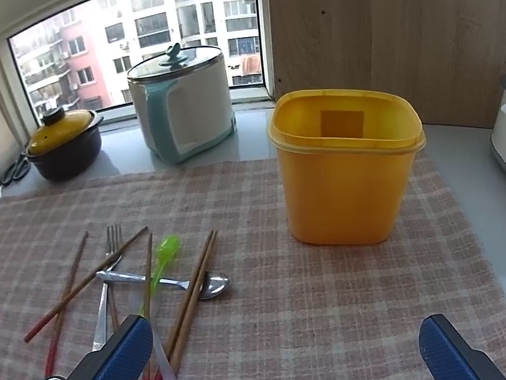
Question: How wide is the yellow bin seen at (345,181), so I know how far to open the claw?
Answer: 121 millimeters.

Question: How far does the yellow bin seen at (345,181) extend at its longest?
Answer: 174 millimeters.

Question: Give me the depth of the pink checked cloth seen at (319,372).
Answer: 255 millimeters.

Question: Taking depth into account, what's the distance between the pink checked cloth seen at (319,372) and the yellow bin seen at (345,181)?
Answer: 171 millimeters.

